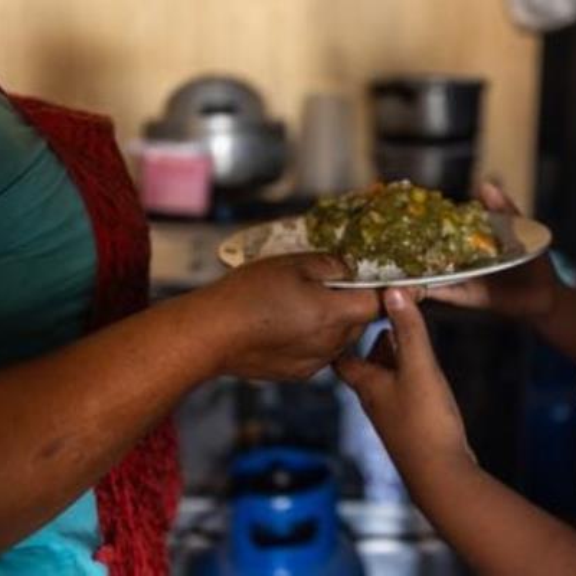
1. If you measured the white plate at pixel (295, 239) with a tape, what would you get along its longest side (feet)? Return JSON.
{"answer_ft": 0.9}
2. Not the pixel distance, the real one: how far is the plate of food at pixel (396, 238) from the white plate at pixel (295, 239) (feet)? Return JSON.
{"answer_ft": 0.3}
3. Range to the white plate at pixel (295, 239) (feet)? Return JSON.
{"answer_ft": 4.3}
